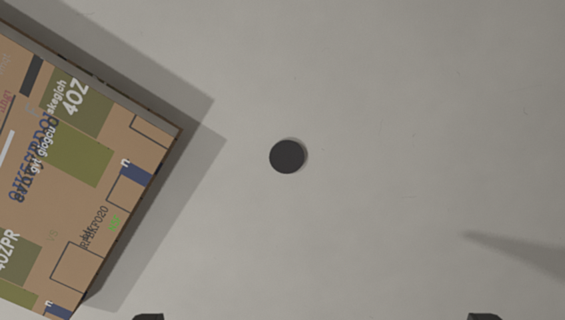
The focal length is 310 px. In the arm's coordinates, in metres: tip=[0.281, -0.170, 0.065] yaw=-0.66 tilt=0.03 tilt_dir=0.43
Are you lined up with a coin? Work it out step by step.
Coin: pixel (286, 157)
Where the gripper would land: (294, 173)
Offset right in the picture ≈ -0.005 m
Offset up in the picture ≈ 0.011 m
Picture right, in the arm's axes = (cos(yaw), sin(yaw)) = (cos(-0.66), sin(-0.66)) = (0.790, -0.613)
Picture up, in the arm's axes = (-sin(yaw), cos(yaw)) = (0.613, 0.790)
Move = offset right · picture right + offset up · picture up = -0.005 · (0.790, -0.613) + 0.011 · (0.613, 0.790) = (0.003, 0.012) m
New position = tip + move = (0.281, -0.170) + (0.003, 0.012) = (0.284, -0.158) m
Length of the move = √(0.003² + 0.012²) = 0.012 m
Lined up (within 0.02 m)? 0.012 < 0.02, so yes
